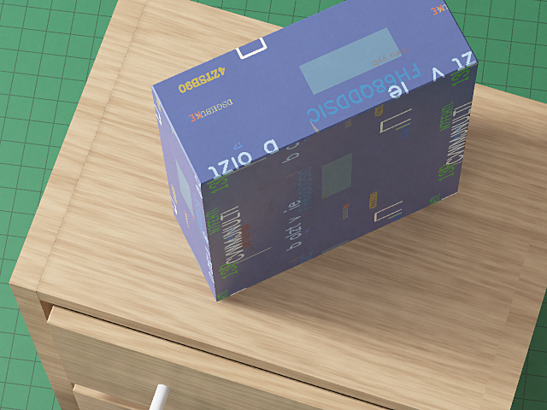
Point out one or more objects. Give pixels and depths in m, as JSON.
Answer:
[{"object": "box", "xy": [315, 135], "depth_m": 1.168}]

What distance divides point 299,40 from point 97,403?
41.9 cm

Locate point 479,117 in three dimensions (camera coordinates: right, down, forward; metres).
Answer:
(0.126, -0.054, 1.380)

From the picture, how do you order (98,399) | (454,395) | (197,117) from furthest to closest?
(98,399) > (454,395) > (197,117)

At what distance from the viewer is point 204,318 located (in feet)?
4.39

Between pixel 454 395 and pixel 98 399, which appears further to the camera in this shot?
pixel 98 399

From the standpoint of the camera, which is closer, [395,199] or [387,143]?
[387,143]

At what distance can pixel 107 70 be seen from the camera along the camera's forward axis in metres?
1.40

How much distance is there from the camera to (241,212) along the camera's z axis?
1221 mm

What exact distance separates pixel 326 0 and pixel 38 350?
1.416ft

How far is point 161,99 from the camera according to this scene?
3.852 feet

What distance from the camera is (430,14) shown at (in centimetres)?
118.8

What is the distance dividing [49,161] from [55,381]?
0.24m

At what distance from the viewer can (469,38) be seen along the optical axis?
68.97 inches

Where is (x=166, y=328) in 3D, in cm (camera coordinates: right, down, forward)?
(-6.4, 7.4, 133.7)

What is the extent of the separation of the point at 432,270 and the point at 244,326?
0.385 ft

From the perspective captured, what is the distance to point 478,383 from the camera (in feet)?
4.33

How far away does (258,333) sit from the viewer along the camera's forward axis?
1334 mm
